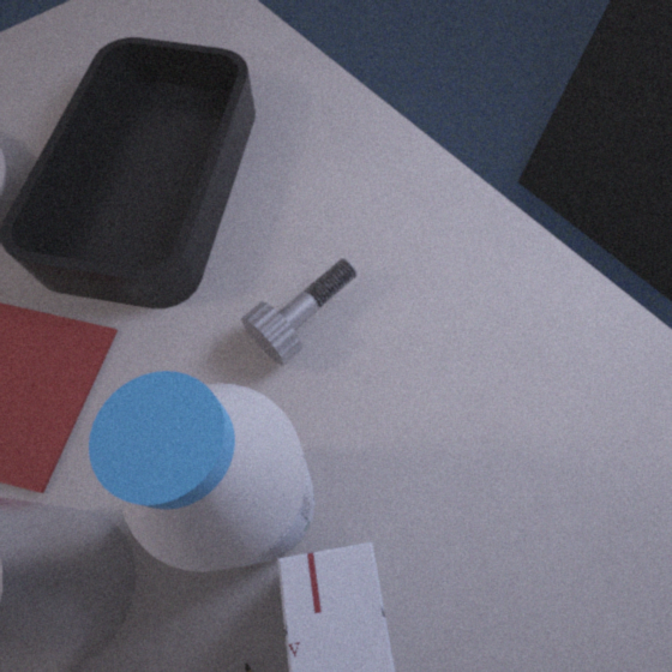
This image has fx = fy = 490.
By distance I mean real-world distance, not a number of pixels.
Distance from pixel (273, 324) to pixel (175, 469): 17.5 centimetres
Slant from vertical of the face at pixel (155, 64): 0°
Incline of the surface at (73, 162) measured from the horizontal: 90°
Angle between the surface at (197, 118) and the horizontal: 0°
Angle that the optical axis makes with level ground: 66°
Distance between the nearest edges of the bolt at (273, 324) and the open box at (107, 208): 4.8 centimetres
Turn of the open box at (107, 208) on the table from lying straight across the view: 80°
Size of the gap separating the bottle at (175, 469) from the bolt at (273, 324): 4.8 centimetres
